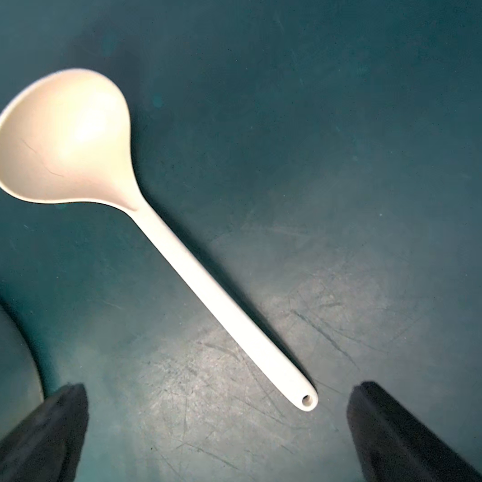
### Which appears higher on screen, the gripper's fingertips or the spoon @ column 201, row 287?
The spoon @ column 201, row 287.

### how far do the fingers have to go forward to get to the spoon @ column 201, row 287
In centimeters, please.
11.7 cm.

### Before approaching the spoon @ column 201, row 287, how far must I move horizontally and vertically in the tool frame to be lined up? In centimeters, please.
1.3 cm left, 3.9 cm down.

